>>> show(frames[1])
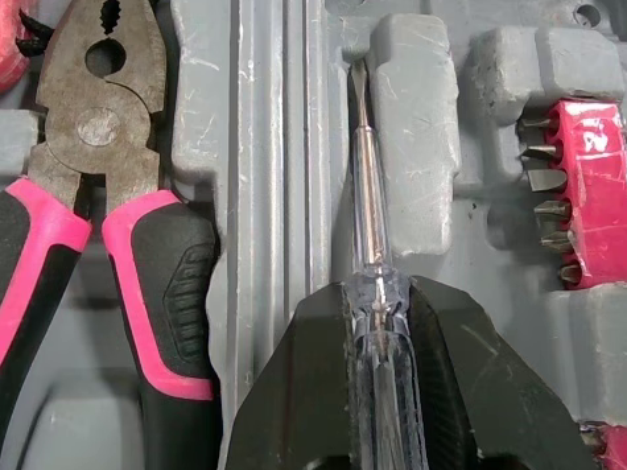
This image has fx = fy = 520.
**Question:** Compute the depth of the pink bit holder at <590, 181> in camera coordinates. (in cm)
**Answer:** 12.1 cm

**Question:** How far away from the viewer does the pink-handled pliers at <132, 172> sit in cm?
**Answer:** 11.3 cm

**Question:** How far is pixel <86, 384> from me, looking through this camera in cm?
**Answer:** 10.9 cm

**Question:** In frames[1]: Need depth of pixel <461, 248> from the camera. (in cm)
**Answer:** 12.9 cm

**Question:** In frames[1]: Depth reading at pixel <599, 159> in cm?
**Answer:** 12.3 cm

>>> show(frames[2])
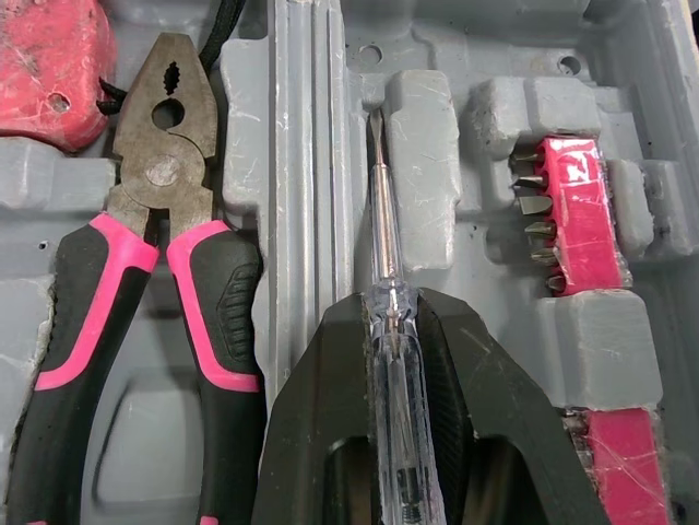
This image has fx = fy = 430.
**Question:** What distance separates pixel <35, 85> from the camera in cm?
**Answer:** 11.2 cm

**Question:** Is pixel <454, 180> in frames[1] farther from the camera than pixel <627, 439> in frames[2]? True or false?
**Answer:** true

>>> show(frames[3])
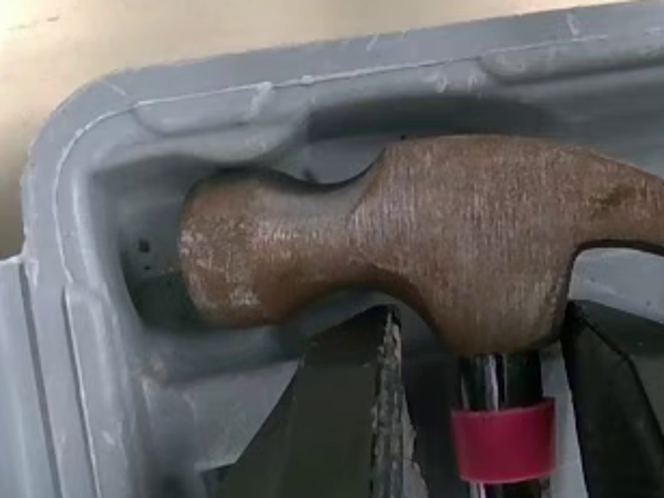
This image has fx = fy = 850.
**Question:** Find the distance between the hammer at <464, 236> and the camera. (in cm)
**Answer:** 9.6 cm

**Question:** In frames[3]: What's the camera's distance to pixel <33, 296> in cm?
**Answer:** 9.9 cm

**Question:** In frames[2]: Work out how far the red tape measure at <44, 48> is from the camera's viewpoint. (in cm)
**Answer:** 11.5 cm

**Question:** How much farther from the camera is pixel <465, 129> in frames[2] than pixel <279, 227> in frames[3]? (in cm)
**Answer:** 3.5 cm

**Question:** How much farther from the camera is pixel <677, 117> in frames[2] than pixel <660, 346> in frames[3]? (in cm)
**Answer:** 4.7 cm

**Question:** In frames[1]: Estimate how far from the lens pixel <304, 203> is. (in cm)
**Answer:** 11.4 cm

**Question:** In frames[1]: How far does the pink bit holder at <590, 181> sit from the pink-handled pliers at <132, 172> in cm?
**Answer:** 10.5 cm

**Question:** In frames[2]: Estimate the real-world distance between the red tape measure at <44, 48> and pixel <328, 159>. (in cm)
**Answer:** 8.3 cm

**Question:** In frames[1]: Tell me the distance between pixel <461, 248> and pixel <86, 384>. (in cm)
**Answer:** 9.2 cm

